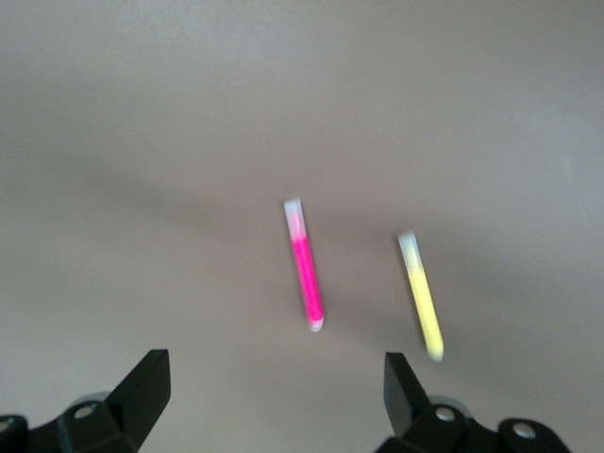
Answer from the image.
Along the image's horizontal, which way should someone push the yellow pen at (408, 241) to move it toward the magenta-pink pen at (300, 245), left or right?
left
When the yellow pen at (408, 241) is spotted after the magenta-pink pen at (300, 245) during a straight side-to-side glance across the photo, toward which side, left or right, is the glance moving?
right
